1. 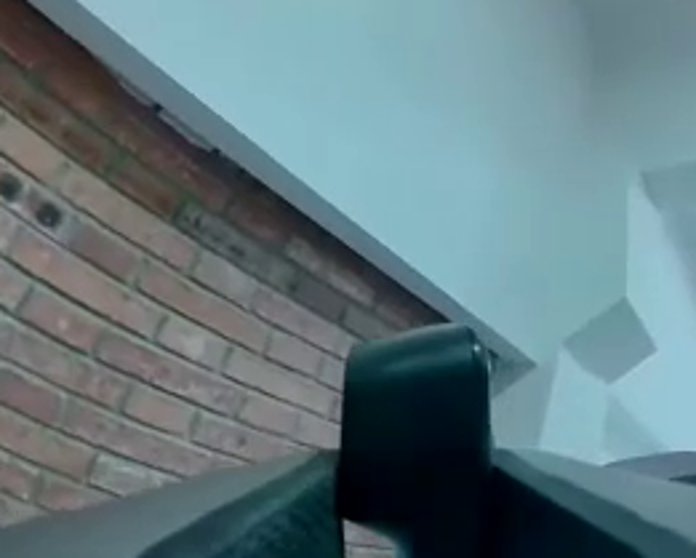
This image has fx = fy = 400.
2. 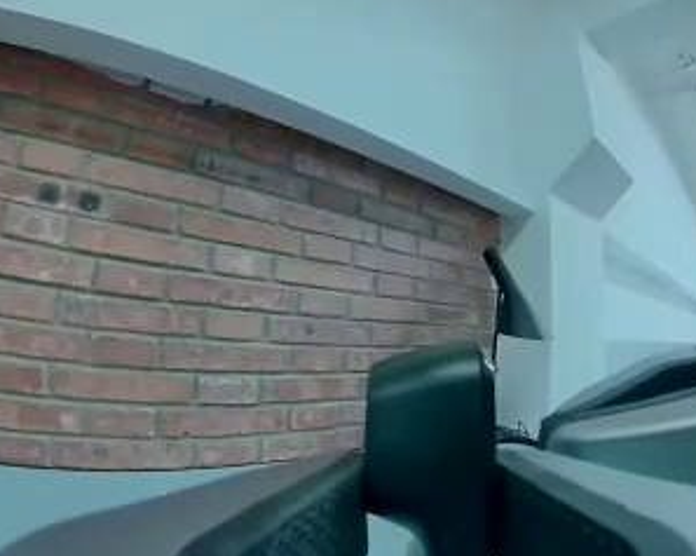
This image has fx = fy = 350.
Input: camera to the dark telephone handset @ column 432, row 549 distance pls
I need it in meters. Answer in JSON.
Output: {"answer_m": 0.091}
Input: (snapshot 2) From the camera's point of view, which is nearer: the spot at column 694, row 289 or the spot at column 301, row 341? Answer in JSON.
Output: {"answer": "spot at column 301, row 341"}
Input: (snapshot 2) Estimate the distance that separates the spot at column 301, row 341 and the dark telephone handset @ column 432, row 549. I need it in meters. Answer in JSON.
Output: {"answer_m": 0.642}
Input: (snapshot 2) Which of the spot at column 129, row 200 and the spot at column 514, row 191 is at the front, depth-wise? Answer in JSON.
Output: {"answer": "spot at column 129, row 200"}
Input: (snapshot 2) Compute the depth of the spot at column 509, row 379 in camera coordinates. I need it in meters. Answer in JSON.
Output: {"answer_m": 0.950}
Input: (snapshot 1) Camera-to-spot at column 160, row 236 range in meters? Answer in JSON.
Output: {"answer_m": 0.612}
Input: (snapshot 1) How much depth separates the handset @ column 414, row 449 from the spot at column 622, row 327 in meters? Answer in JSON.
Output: {"answer_m": 0.851}
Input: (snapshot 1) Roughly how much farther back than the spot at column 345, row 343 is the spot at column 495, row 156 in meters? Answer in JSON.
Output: {"answer_m": 0.123}
